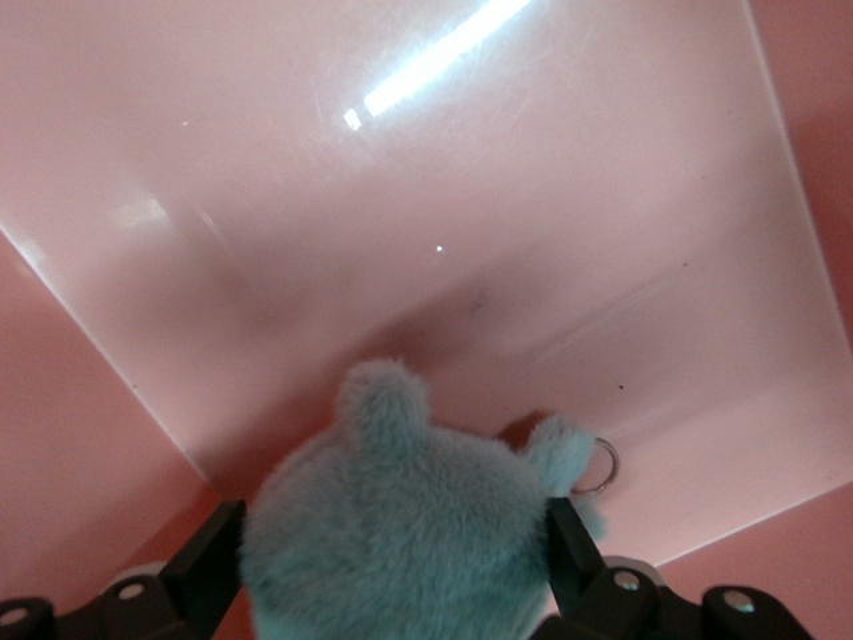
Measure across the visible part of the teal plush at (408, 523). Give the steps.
True size ≈ 7.8 cm
Edge pixels: (266, 482), (546, 564)
Apparent size = √((546 − 266)² + (564 − 482)²) = 292 px
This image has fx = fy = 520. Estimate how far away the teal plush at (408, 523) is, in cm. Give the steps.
Distance from the camera = focal length × true size ÷ apparent size = 520 × 7.8 ÷ 292 = 13.9 cm
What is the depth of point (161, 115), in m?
0.144
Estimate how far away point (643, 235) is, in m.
0.159
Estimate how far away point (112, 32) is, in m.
0.138
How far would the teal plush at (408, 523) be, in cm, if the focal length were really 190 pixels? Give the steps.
Distance from the camera = focal length × true size ÷ apparent size = 190 × 7.8 ÷ 292 = 5.1 cm
